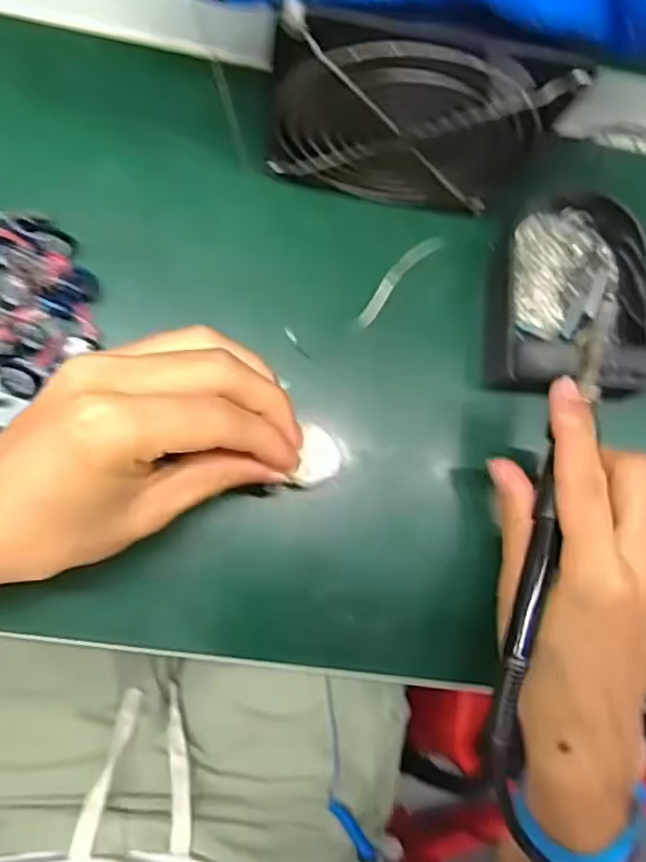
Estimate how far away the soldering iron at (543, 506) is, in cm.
29.7
